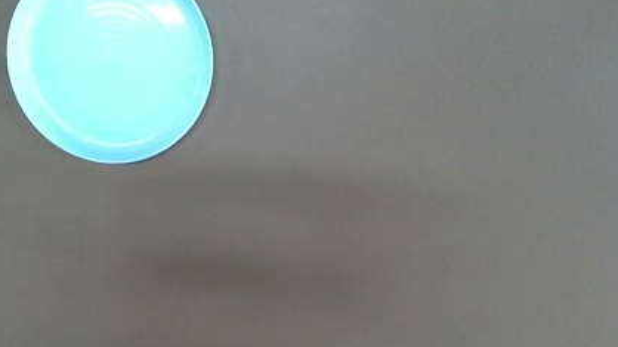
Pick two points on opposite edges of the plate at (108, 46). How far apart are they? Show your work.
Real span: about 18.5 cm
Edges: (8, 57), (212, 57)
Span in the image = 212 - 8 = 204 px
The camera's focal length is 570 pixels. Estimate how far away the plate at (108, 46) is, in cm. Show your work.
Distance from the camera = focal length * real span / span in the image = 570 * 18.5 / 204 = 51.7 cm
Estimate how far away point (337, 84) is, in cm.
53.1
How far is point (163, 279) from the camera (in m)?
0.582
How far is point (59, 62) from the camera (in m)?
0.525
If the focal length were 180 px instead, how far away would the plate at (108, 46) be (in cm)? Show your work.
Distance from the camera = focal length * real span / span in the image = 180 * 18.5 / 204 = 16.3 cm
